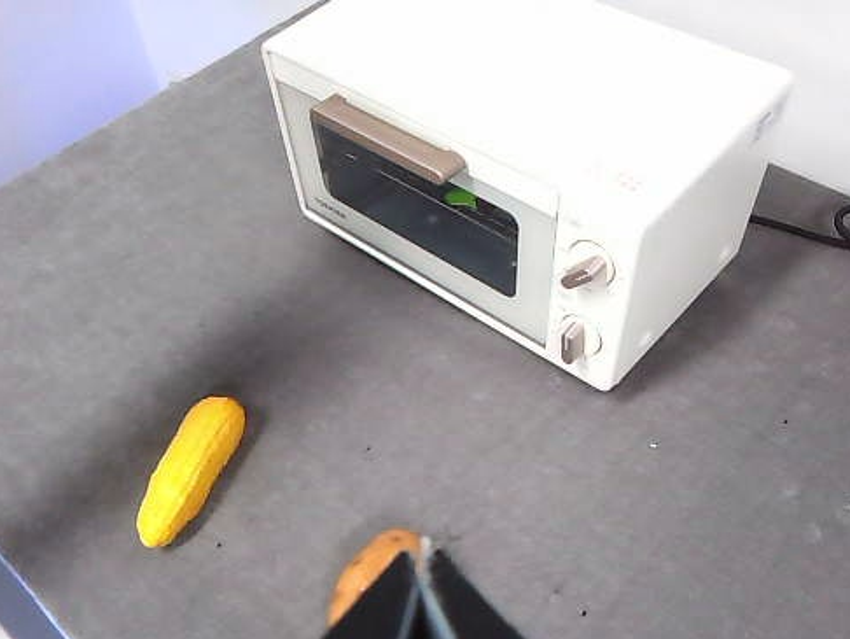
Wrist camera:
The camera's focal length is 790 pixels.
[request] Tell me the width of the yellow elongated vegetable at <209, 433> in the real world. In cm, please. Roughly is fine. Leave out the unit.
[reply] 4
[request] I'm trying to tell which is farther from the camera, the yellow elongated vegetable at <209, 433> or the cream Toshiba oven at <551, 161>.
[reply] yellow elongated vegetable
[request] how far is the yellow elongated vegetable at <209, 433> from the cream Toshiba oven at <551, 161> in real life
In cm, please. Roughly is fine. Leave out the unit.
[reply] 33
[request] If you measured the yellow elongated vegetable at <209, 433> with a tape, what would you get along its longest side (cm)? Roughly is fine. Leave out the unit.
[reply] 13
